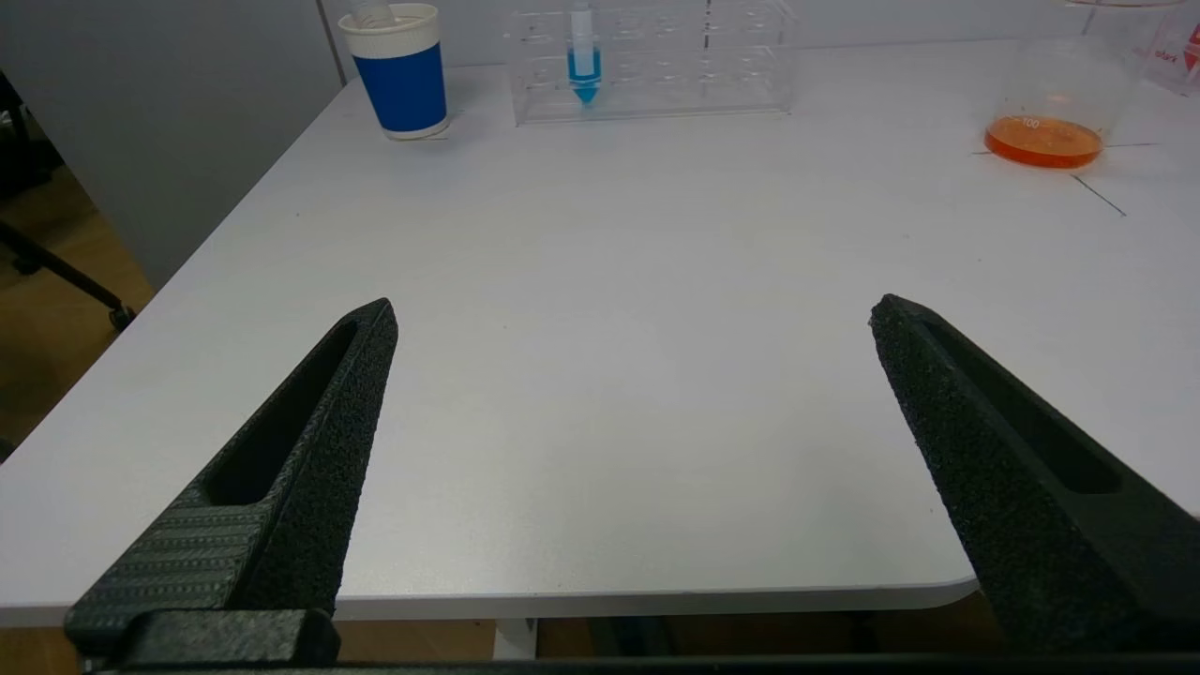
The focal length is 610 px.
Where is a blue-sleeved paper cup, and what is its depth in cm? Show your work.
Pixel: (397, 50)
Edge pixels: (364, 81), (442, 62)
Span in pixels = √((442 - 364)² + (81 - 62)²) = 80 px
Actual span ≈ 6.5 cm
Depth = focal length · actual span / span in pixels = 610 · 6.5 / 80 = 49.6 cm
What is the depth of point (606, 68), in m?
0.555
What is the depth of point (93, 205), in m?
2.090
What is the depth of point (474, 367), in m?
0.305
